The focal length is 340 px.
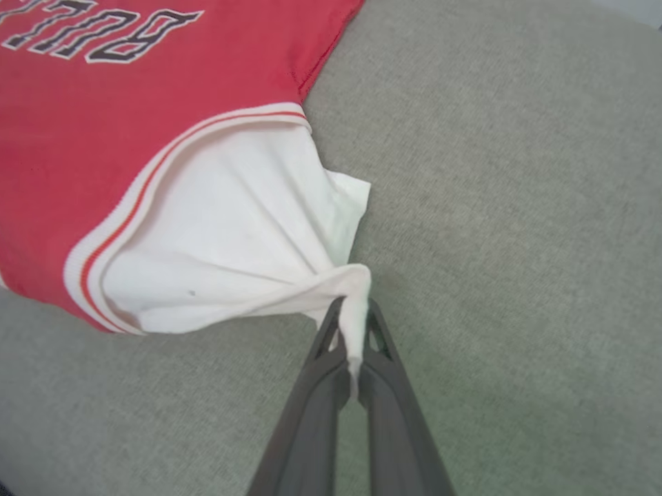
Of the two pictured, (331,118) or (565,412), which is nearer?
(565,412)

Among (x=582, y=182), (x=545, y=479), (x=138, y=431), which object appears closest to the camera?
(x=545, y=479)

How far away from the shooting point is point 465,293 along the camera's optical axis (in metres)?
0.155

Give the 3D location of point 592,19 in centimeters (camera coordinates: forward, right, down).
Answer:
(23.9, 18.7, -16.5)

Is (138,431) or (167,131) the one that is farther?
(167,131)

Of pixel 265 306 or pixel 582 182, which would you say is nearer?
pixel 265 306

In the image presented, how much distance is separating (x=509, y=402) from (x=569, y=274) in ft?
0.223

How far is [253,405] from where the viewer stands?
0.481 feet

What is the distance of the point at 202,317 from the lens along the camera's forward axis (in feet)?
0.461

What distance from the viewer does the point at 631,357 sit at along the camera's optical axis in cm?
13.9

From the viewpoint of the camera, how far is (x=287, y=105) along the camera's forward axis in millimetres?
187

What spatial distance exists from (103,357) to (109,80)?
0.150 meters

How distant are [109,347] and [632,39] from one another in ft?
1.238

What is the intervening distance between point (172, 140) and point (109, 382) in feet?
0.387

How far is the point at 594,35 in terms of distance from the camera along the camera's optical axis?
229 mm

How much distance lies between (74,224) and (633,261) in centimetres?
26.1

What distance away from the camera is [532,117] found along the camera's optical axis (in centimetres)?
19.3

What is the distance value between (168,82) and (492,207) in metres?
0.187

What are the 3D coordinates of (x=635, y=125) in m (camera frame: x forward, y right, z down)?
(0.190, 0.178, -0.072)

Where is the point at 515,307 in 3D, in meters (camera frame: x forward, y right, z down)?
(0.150, 0.085, 0.027)

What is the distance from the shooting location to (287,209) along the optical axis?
0.153 meters

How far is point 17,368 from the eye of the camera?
0.163 meters

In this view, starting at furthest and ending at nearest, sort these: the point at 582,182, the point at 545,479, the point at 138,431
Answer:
the point at 582,182 > the point at 138,431 > the point at 545,479
